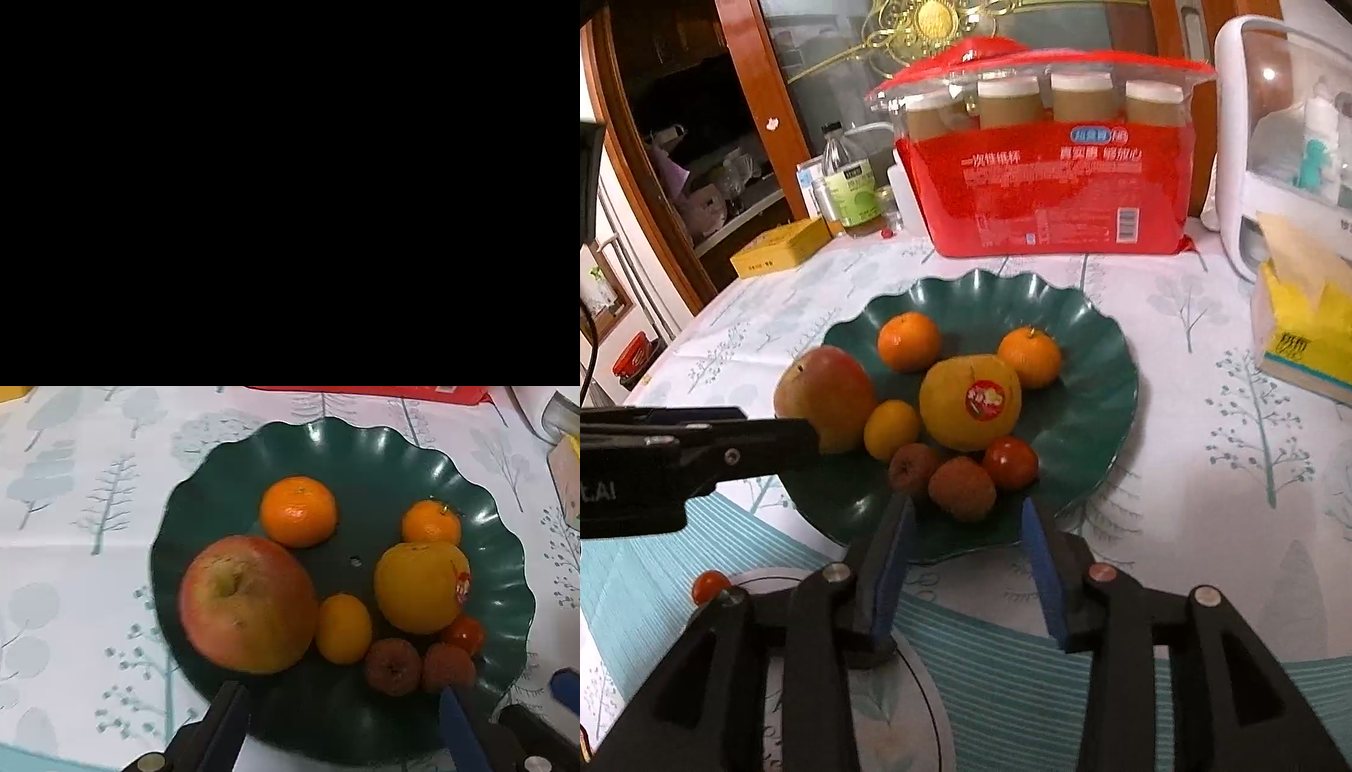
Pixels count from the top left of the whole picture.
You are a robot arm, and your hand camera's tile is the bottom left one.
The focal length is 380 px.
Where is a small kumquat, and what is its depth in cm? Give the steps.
Location: (343, 627)
Opposite edges: (341, 665), (349, 594)
Size in pixels = sqrt((349 - 341)^2 + (665 - 594)^2) = 71 px
Physical size: about 3.7 cm
Depth = focal length * physical size / size in pixels = 380 * 3.7 / 71 = 19.8 cm
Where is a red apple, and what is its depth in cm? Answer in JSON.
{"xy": [247, 605], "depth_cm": 15.6}
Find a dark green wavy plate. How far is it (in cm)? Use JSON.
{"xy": [391, 453], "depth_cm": 28.4}
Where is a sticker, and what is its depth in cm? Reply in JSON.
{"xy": [463, 587], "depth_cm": 19.6}
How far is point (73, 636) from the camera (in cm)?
18.9
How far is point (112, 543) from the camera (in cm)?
22.2
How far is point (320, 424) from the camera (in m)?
0.274
